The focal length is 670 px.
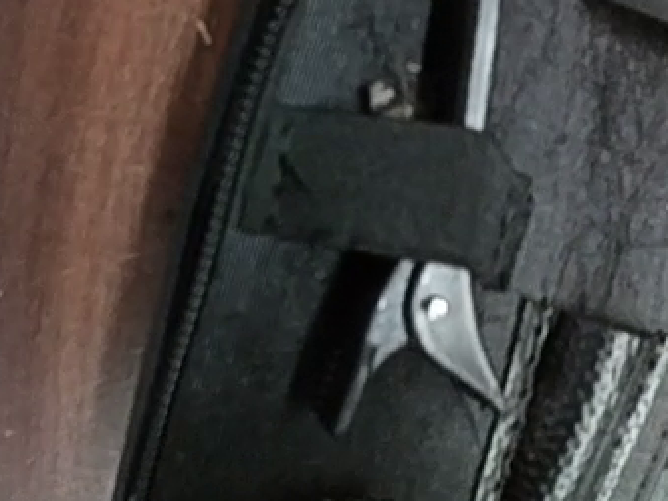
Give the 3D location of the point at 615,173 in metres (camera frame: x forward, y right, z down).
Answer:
(0.098, 0.044, -0.012)

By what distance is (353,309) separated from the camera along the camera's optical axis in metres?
0.10

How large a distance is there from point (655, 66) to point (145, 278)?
0.302 ft

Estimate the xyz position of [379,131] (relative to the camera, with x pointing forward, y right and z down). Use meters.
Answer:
(0.089, 0.006, -0.016)

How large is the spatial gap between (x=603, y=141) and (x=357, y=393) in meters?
0.06

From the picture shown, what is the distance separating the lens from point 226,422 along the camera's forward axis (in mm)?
103

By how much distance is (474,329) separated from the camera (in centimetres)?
9.8

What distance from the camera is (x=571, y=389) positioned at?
9.8 centimetres

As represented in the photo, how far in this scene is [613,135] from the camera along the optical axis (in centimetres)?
9.8

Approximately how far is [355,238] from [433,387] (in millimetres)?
28

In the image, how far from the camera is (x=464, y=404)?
10.2 centimetres

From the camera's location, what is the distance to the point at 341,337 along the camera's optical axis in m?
0.10

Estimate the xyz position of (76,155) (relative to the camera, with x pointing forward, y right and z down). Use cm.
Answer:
(10.9, -4.5, -1.6)

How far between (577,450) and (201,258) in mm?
66

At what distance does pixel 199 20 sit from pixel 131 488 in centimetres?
8.0

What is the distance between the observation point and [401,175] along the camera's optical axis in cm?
9.0

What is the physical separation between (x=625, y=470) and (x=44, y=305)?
105 millimetres

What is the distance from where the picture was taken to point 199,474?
0.344 feet
